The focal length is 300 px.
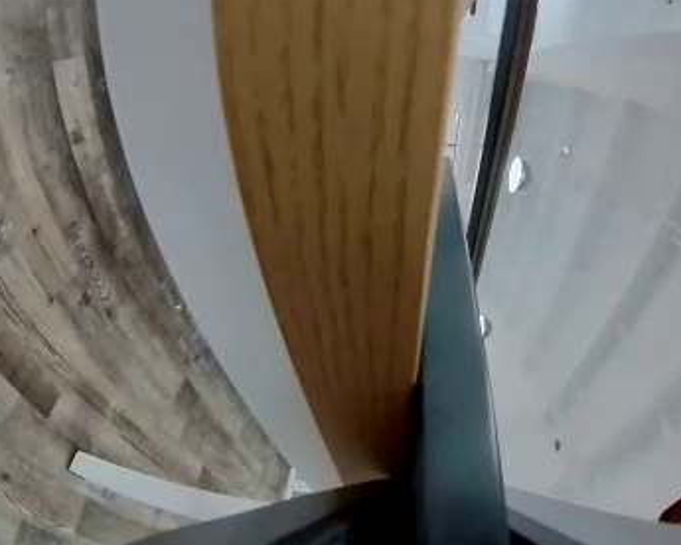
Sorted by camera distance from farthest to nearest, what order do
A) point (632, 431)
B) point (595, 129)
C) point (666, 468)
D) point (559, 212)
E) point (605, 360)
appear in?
point (559, 212), point (595, 129), point (605, 360), point (632, 431), point (666, 468)

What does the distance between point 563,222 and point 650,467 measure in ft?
13.576

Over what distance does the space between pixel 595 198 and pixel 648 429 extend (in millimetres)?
3451

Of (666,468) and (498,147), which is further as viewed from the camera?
(666,468)

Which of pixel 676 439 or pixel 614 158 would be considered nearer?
pixel 676 439

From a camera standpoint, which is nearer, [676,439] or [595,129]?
[676,439]

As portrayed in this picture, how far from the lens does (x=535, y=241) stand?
521.5 centimetres

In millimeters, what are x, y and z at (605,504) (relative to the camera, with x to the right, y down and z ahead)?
(3194, 2880, 2044)

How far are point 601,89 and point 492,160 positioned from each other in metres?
4.885

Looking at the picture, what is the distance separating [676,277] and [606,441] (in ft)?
7.545

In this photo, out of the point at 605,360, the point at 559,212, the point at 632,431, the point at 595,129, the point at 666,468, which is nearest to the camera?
the point at 666,468

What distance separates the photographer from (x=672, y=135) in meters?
2.112

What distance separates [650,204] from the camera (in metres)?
2.431

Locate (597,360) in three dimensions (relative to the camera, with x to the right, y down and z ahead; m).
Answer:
(3.485, 1.103, 2.996)

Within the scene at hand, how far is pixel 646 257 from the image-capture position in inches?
95.41

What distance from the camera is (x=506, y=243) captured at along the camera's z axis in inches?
255.66

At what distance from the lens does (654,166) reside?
7.859 ft

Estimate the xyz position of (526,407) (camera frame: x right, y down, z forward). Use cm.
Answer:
(342.8, 251.3, 449.6)

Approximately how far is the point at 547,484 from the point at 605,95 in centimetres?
660.8

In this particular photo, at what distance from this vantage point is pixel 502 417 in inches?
201.94

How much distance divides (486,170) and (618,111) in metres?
4.684

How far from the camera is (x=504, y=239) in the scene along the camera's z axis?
21.787 feet

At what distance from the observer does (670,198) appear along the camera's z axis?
2.131 m
